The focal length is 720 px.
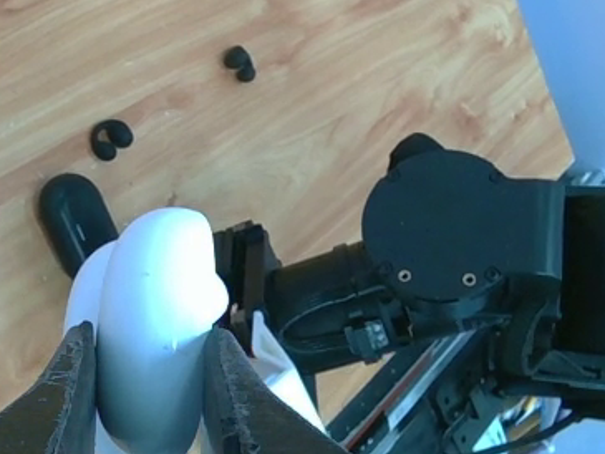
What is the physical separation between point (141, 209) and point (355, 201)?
204 mm

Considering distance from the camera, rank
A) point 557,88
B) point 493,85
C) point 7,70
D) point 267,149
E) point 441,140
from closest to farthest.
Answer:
point 7,70 < point 267,149 < point 441,140 < point 493,85 < point 557,88

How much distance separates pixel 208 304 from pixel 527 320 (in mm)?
200

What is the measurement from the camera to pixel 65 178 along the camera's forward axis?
394 mm

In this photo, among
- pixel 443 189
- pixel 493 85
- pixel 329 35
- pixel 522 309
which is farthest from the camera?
pixel 493 85

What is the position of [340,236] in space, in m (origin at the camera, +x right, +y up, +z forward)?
(0.027, -0.008, 0.577)

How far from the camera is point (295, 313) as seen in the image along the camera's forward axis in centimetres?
34.2

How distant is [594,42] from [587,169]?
147mm

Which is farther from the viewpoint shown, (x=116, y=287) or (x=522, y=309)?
(x=522, y=309)

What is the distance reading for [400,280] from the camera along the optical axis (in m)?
0.27

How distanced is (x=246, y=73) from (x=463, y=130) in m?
0.27

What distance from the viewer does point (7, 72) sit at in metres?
0.39

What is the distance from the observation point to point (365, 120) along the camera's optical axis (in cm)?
61.5

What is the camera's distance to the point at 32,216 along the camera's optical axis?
394 mm

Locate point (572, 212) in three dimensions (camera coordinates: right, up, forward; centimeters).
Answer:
(11.2, 0.5, 33.3)

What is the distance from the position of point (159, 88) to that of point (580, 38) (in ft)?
1.75

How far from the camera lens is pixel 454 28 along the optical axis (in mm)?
723

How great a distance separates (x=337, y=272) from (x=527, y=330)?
0.08m

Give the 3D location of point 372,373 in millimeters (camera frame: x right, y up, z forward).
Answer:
(52, -117, 585)

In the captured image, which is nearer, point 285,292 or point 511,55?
point 285,292

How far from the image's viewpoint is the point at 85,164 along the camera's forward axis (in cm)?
42.3

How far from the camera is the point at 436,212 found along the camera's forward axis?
272mm
